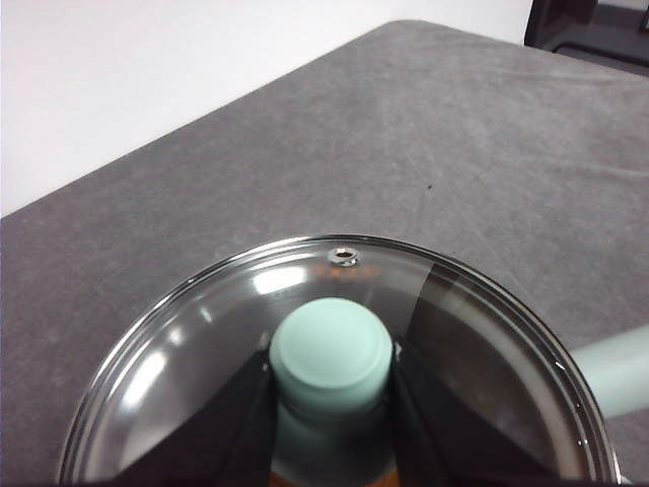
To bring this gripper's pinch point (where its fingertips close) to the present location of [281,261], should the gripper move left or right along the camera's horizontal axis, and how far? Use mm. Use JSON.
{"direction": "left", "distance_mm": 22}

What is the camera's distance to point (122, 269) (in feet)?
1.27

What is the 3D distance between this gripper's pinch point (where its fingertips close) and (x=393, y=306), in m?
0.07

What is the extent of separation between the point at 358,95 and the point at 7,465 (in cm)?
50.6

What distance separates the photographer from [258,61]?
1.930ft

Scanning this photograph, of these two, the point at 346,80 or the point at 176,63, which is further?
the point at 346,80

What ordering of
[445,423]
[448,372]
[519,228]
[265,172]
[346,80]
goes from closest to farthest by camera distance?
[445,423], [448,372], [519,228], [265,172], [346,80]

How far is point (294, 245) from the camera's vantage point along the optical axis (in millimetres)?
192

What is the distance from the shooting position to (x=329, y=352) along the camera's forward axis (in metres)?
0.11

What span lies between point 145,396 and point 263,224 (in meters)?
0.28

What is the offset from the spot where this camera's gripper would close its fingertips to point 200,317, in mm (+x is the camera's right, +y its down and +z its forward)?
(-51, -2, 52)

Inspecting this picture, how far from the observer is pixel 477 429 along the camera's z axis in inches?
3.06

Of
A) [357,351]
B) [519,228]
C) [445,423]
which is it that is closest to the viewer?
[445,423]

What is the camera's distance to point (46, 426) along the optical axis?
293 mm

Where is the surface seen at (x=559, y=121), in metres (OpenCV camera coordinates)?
(0.262, -0.141, 0.534)

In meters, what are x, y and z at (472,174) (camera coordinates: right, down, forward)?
(0.142, -0.071, 0.469)

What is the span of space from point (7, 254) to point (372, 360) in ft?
1.38

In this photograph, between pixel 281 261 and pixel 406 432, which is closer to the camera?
pixel 406 432

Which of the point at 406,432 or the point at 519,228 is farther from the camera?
the point at 519,228

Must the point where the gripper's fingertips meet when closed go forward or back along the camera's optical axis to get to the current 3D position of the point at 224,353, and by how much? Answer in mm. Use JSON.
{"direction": "forward", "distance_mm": 50}

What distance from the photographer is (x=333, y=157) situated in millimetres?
496

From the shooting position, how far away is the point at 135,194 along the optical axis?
18.05 inches

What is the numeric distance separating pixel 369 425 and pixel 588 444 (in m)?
0.08

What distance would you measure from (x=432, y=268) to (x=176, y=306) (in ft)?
0.33

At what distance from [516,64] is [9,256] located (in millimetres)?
641

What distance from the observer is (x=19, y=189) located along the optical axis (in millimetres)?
441

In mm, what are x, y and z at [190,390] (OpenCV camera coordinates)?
(-50, 52, 164)
